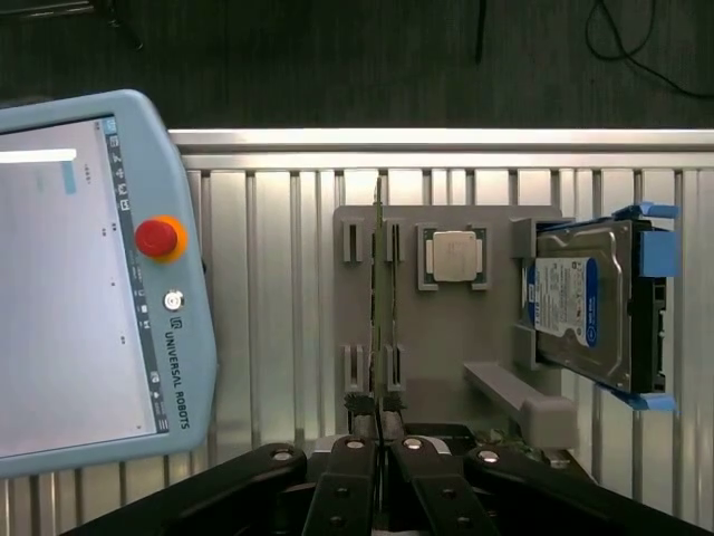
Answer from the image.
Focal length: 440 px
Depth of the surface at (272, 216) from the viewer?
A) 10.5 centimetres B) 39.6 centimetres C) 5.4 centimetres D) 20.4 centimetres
B
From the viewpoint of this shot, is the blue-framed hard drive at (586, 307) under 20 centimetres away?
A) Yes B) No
B
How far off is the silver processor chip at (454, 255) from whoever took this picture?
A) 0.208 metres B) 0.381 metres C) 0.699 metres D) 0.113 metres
B
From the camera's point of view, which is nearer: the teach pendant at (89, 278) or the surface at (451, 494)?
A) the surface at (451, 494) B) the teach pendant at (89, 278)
A
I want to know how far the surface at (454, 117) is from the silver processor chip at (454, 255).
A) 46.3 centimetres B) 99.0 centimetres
B
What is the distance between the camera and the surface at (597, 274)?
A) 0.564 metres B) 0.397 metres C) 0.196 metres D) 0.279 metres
D
